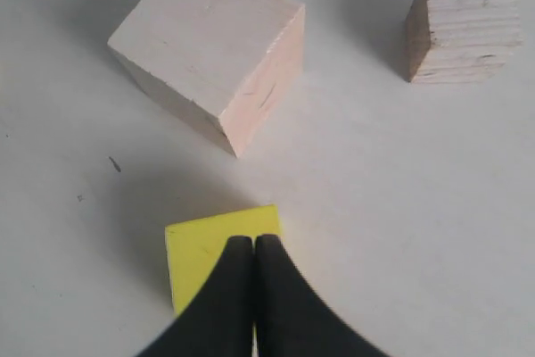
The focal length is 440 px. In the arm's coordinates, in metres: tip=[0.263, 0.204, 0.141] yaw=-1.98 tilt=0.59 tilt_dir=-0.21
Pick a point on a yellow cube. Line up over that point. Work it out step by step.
Yellow cube: at (197, 241)
Where the gripper would land: (278, 254)
Offset right in the image ≈ -0.038 m
Offset up in the image ≈ 0.007 m
Image right, in the arm's axes = (cos(yaw), sin(yaw)) = (cos(-1.98), sin(-1.98)) = (-0.398, -0.917)
Image up, in the arm's axes = (-sin(yaw), cos(yaw)) = (0.917, -0.398)
Move = offset right × image right + offset up × image up = -0.038 × (-0.398, -0.917) + 0.007 × (0.917, -0.398) = (0.022, 0.032) m
Goal = tip + move = (0.263, 0.204) + (0.022, 0.032) = (0.285, 0.236) m
Length of the move = √(0.022² + 0.032²) = 0.039 m
Lined up before moving (within 0.02 m)? 0.039 ≥ 0.02, so no
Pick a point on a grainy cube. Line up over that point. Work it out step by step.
Grainy cube: at (210, 43)
Where the gripper would land: (278, 254)
Offset right in the image ≈ -0.033 m
Offset up in the image ≈ 0.111 m
Image right, in the arm's axes = (cos(yaw), sin(yaw)) = (cos(-1.98), sin(-1.98)) = (-0.398, -0.917)
Image up, in the arm's axes = (-sin(yaw), cos(yaw)) = (0.917, -0.398)
Move = offset right × image right + offset up × image up = -0.033 × (-0.398, -0.917) + 0.111 × (0.917, -0.398) = (0.115, -0.014) m
Goal = tip + move = (0.263, 0.204) + (0.115, -0.014) = (0.378, 0.190) m
Length of the move = √(0.115² + (-0.014)²) = 0.116 m
Lined up before moving (within 0.02 m)? 0.116 ≥ 0.02, so no
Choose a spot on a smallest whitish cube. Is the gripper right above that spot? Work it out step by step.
Smallest whitish cube: at (462, 20)
Where the gripper would land: (278, 254)
Offset right in the image ≈ 0.109 m
Offset up in the image ≈ 0.136 m
Image right, in the arm's axes = (cos(yaw), sin(yaw)) = (cos(-1.98), sin(-1.98)) = (-0.398, -0.917)
Image up, in the arm's axes = (-sin(yaw), cos(yaw)) = (0.917, -0.398)
Move = offset right × image right + offset up × image up = 0.109 × (-0.398, -0.917) + 0.136 × (0.917, -0.398) = (0.081, -0.154) m
Goal = tip + move = (0.263, 0.204) + (0.081, -0.154) = (0.344, 0.050) m
Length of the move = √(0.081² + (-0.154)²) = 0.174 m
Lined up (within 0.02 m)? 0.174 ≥ 0.02, so no
